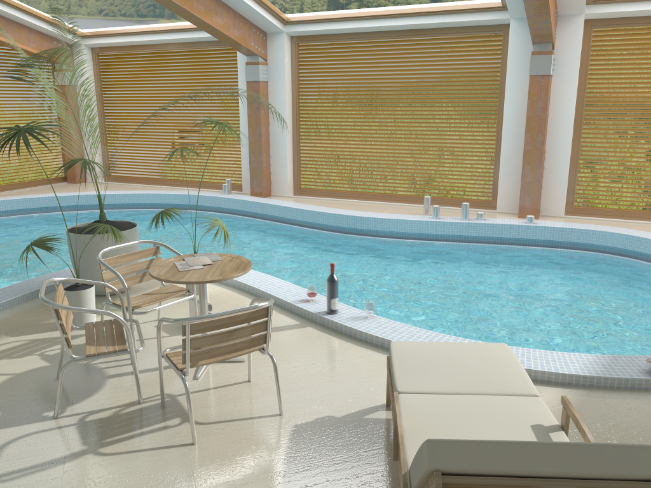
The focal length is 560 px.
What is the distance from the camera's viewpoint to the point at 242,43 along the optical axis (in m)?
9.79

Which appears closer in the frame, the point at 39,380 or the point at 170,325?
the point at 39,380

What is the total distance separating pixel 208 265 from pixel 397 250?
4581 millimetres

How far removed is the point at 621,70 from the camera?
8.67 metres

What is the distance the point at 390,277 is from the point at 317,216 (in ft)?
9.00

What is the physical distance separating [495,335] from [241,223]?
5.80 metres

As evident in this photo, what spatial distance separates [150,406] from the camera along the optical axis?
348 cm

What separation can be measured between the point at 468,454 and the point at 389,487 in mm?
1269

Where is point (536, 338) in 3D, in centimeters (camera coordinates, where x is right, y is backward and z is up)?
(191, -510, -85)

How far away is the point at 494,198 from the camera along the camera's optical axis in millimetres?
9634

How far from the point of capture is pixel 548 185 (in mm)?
9019

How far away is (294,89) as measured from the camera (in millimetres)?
10738

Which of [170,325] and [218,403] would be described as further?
[170,325]

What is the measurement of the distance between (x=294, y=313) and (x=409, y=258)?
304cm

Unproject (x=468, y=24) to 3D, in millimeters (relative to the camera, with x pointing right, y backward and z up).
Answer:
(2310, -9125, 3555)

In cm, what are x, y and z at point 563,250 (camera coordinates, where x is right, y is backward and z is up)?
(341, -808, -9)

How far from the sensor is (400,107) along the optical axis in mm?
10232

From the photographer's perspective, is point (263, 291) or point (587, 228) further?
point (587, 228)

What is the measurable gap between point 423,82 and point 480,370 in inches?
310

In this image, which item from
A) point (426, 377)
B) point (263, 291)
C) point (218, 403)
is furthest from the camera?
point (263, 291)

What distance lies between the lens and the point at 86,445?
310 centimetres

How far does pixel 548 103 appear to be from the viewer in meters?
8.49

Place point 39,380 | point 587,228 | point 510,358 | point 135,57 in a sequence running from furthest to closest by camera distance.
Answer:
point 135,57
point 587,228
point 39,380
point 510,358
